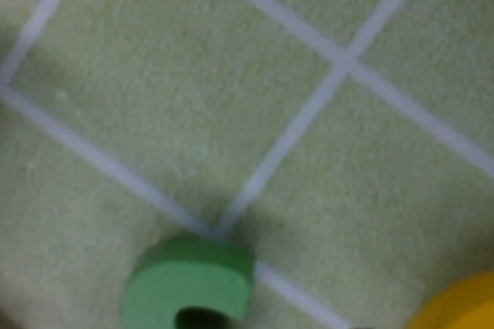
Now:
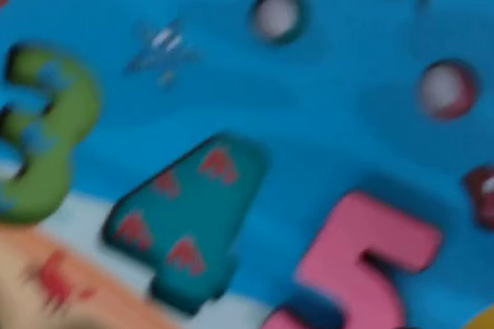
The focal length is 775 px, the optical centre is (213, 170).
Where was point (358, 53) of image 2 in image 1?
out of view
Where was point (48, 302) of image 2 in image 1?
out of view
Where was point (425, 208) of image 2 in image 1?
out of view
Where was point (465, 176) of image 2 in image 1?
out of view
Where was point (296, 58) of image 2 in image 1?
out of view
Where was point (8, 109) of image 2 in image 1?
out of view
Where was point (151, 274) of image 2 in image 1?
out of view
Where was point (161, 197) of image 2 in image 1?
out of view
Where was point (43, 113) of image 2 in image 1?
out of view
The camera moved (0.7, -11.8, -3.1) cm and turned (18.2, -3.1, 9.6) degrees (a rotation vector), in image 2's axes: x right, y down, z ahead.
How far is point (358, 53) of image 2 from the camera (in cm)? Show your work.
Match in image 1: out of view, so can't triangulate
Depth by eye ≈ 17.1 cm
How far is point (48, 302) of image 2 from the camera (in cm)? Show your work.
Match in image 1: out of view, so can't triangulate
Depth by eye ≈ 17.7 cm
